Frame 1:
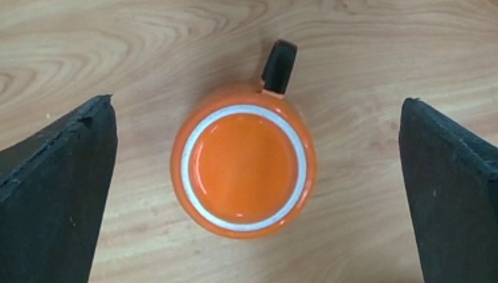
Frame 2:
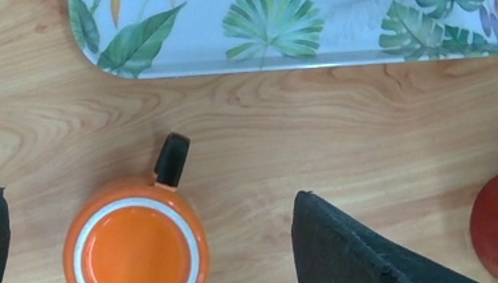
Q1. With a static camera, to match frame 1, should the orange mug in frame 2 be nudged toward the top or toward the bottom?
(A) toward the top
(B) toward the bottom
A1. (A) toward the top

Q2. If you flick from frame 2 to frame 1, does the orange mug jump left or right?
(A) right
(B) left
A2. (A) right

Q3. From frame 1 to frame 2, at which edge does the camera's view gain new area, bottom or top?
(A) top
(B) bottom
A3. (A) top

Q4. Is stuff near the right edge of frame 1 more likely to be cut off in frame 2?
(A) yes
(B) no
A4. (B) no

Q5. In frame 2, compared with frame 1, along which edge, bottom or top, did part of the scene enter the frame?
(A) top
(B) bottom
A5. (A) top

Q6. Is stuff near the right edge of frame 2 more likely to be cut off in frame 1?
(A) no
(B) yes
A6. (B) yes

